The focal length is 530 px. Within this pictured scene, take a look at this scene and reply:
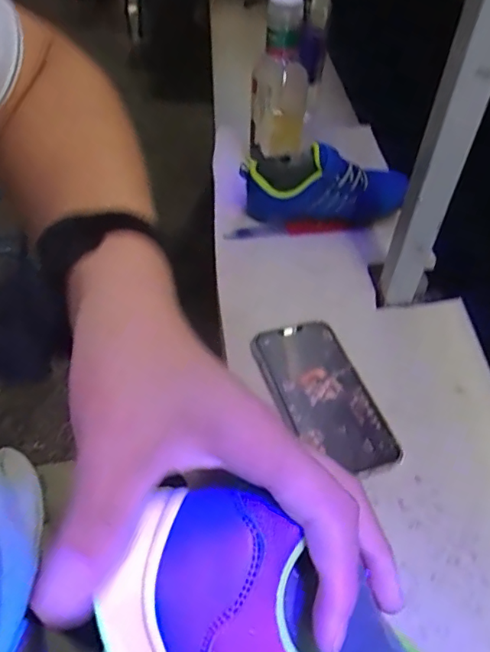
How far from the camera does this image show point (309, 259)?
0.621 m

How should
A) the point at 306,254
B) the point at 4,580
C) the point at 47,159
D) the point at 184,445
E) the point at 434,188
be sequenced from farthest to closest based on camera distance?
the point at 306,254
the point at 434,188
the point at 4,580
the point at 47,159
the point at 184,445

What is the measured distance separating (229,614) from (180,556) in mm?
29

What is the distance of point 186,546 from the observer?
0.210 metres

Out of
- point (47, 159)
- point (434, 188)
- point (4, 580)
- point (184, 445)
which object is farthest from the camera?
point (434, 188)

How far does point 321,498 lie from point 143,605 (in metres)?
0.076

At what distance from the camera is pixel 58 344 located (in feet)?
0.879

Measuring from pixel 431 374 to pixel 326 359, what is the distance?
0.341 ft

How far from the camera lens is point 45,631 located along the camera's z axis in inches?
16.23

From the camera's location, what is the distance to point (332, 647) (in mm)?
183

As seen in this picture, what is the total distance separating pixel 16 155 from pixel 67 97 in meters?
0.047

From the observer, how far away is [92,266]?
251 mm

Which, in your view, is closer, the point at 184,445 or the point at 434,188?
the point at 184,445

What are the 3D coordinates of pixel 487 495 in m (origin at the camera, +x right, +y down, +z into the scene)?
(0.191, 0.134, 0.416)

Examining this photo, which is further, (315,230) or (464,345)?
(315,230)

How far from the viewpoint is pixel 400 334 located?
54.7 cm

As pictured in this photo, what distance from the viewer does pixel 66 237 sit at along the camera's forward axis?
0.887ft

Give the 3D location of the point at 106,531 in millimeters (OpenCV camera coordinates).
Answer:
(-45, 67, 174)

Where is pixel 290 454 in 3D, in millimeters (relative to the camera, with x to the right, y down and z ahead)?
(17, 49, 201)

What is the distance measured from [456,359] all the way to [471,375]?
0.90 inches

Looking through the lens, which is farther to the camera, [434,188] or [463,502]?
[434,188]

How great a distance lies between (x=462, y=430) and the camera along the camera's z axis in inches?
18.22

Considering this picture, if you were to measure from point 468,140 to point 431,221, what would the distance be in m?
0.084
